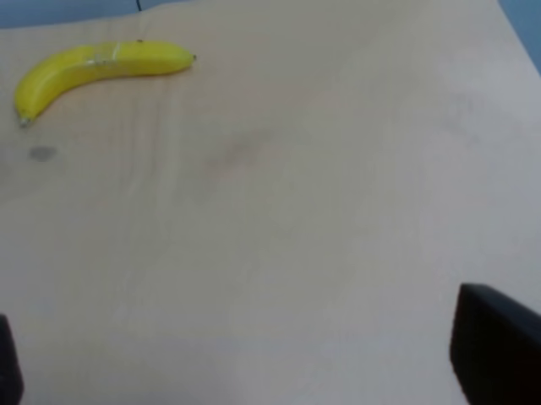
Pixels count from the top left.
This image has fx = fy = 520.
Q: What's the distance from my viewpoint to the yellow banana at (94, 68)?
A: 54.5 centimetres
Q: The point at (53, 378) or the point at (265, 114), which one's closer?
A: The point at (53, 378)
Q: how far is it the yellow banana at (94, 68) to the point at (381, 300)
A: 37.7 centimetres
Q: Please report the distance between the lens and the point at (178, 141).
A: 50.5 centimetres
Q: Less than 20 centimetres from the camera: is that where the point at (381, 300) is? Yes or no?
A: No
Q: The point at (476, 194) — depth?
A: 45.6 centimetres
